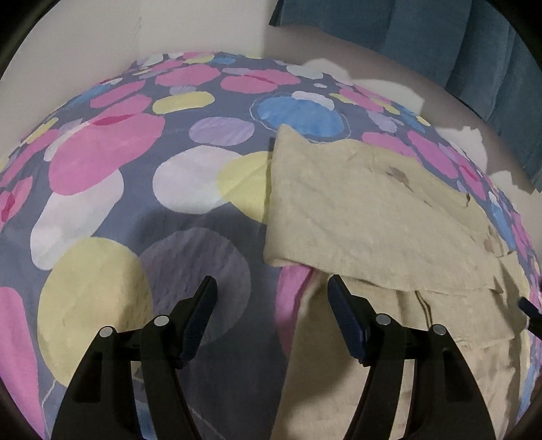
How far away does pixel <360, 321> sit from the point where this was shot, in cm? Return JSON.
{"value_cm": 7.5}
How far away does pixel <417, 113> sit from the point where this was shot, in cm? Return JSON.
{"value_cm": 53.5}
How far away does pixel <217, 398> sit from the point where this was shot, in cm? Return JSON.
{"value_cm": 7.8}
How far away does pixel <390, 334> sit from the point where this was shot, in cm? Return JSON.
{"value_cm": 6.3}
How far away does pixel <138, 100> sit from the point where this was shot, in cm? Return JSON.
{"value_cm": 26.7}
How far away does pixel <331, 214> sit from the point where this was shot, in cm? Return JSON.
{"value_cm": 16.0}
